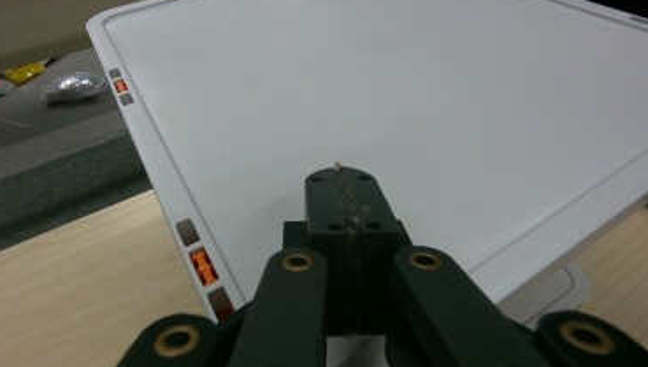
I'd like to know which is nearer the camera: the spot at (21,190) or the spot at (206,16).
Comparing the spot at (21,190) with the spot at (206,16), the nearer to the camera is the spot at (206,16).

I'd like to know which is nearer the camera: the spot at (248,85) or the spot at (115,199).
Comparing the spot at (248,85) with the spot at (115,199), the nearer to the camera is the spot at (248,85).

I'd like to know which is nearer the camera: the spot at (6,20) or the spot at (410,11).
Comparing the spot at (6,20) with the spot at (410,11), the nearer to the camera is the spot at (410,11).

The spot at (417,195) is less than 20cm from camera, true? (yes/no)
Yes

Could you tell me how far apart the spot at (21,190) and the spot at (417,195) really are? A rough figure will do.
The vector from the spot at (21,190) to the spot at (417,195) has a length of 156cm.

